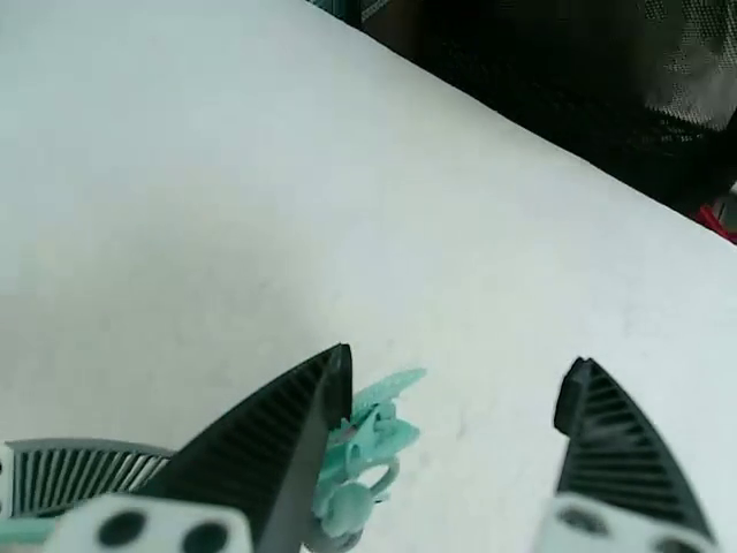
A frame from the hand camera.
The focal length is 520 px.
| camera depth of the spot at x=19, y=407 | 310 mm |
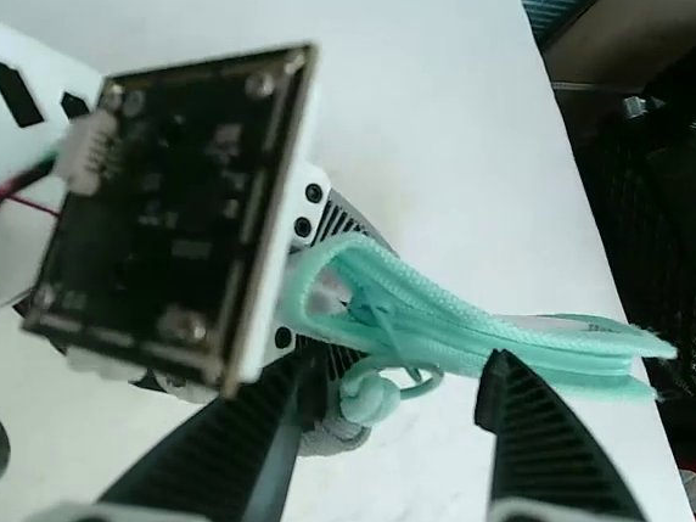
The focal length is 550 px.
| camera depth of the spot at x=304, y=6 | 391 mm |
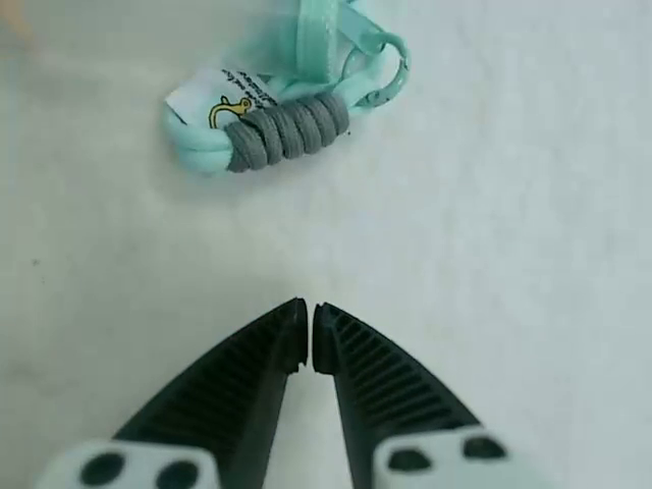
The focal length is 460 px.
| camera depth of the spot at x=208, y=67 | 177 mm |
